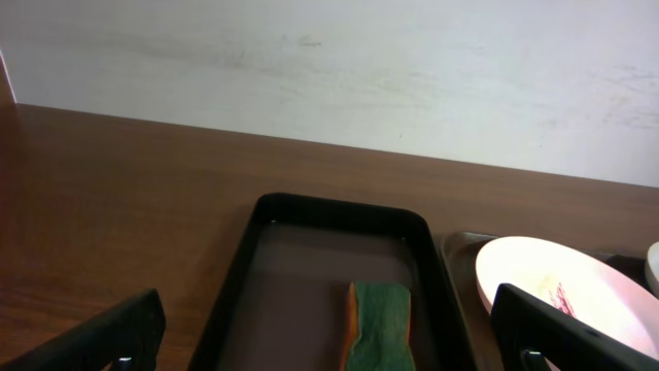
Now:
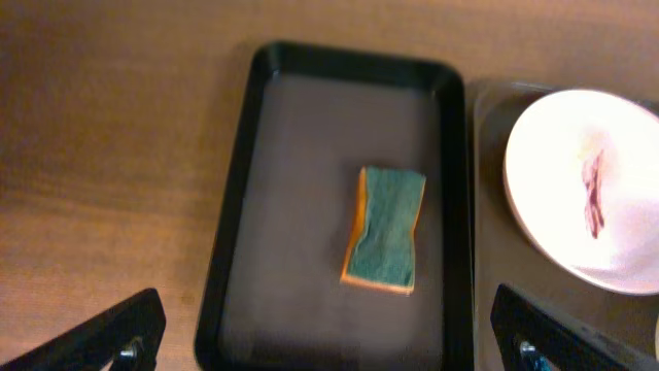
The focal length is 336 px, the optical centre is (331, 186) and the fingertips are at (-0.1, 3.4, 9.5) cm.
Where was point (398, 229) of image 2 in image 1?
[392, 330]
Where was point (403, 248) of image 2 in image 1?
[400, 350]
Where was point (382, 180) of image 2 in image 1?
[370, 289]
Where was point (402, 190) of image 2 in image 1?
[390, 297]
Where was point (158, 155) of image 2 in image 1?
[154, 276]
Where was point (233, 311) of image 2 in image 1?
out of view
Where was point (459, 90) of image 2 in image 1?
[425, 229]
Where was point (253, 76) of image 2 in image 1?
[257, 215]
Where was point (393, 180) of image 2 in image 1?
[381, 289]
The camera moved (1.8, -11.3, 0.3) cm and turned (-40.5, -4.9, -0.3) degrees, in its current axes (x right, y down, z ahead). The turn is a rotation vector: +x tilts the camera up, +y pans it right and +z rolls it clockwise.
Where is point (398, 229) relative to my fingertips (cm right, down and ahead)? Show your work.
Match in image 1: (392, 330)
Lens distortion: small
With the camera's turn undone = (392, 330) rotated by (40.5, 4.9, 0.3) degrees = (420, 82)
Parallax in y = 82 - 229 = -147 px
Pixels from centre = 82 - 186 = -104 px
Depth = (focal length * move down - pixels from centre * move ahead) / parallax = (336 * (-11.3) - (-104) * 0.3) / (-147) = (-3796.8 - (-31.2)) / (-147) = -3765.6 / (-147) = 25.6 cm
Right of the camera = (x - centre x) * depth / focal length = (398 - 331) * 25.6 / 336 = 5.1 cm
Down from the camera = (y - centre y) * depth / focal length = (229 - 186) * 25.6 / 336 = 3.3 cm
Offset = (right, down, depth) - fingertips = (5.1, 3.3, 25.6) - (-0.1, 3.4, 9.5) = (5.2, -0.1, 16.1) cm
Between the fingers? no
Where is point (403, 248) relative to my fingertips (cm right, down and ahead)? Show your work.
Match in image 1: (400, 350)
Lens distortion: small
With the camera's turn undone = (400, 350) rotated by (40.5, 4.9, 0.3) degrees = (425, 100)
Parallax in y = 100 - 248 = -148 px
Pixels from centre = 100 - 186 = -86 px
Depth = (focal length * move down - pixels from centre * move ahead) / parallax = (336 * (-11.3) - (-86) * 0.3) / (-148) = (-3796.8 - (-25.8)) / (-148) = -3771 / (-148) = 25.5 cm
Right of the camera = (x - centre x) * depth / focal length = (403 - 331) * 25.5 / 336 = 5.5 cm
Down from the camera = (y - centre y) * depth / focal length = (248 - 186) * 25.5 / 336 = 4.7 cm
Offset = (right, down, depth) - fingertips = (5.5, 4.7, 25.5) - (-0.1, 3.4, 9.5) = (5.6, 1.3, 16.0) cm
Between the fingers? no
